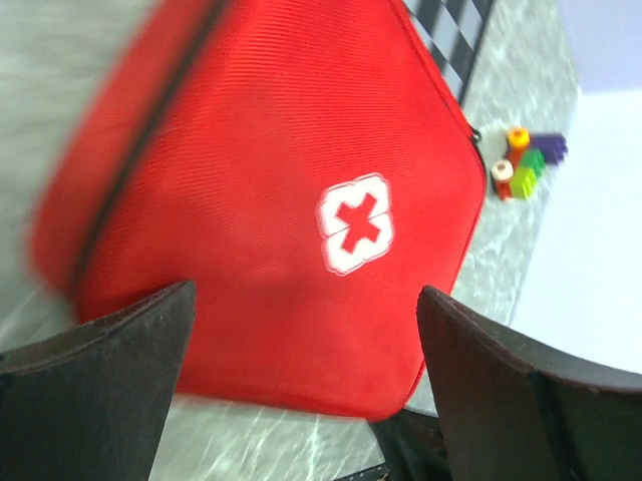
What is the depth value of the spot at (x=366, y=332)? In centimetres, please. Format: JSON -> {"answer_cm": 24.5}
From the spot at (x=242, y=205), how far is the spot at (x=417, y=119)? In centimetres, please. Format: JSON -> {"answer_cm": 12.9}
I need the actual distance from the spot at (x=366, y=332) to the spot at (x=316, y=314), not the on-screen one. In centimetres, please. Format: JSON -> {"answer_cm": 4.8}
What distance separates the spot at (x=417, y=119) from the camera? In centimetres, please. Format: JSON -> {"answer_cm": 23.8}
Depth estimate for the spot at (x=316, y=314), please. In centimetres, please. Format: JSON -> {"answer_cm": 21.3}
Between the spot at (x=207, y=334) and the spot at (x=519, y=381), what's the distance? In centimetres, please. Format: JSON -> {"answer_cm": 13.2}
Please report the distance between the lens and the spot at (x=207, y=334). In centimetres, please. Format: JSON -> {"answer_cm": 17.1}
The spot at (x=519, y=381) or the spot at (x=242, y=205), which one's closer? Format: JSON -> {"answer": "spot at (x=519, y=381)"}
